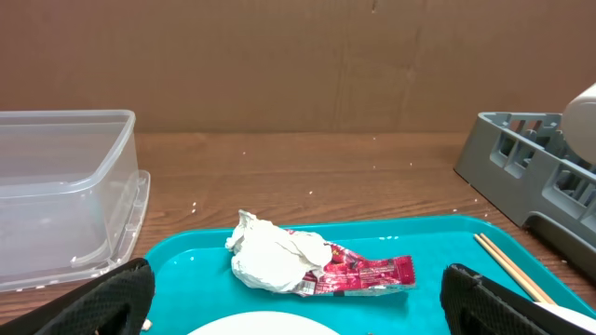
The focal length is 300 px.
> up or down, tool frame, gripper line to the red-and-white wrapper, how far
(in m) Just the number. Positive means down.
0.140
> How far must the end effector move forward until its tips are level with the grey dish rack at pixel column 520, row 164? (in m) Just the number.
0.305
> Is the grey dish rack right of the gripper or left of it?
right
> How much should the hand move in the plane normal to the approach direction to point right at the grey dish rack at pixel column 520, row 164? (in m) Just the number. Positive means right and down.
[0.305, 0.104]
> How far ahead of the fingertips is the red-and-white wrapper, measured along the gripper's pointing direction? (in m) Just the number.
0.137
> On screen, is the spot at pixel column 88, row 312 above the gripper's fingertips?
no
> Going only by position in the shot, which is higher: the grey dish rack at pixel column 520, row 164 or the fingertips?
the grey dish rack at pixel column 520, row 164
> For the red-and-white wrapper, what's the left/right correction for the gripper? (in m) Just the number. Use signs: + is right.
0.054
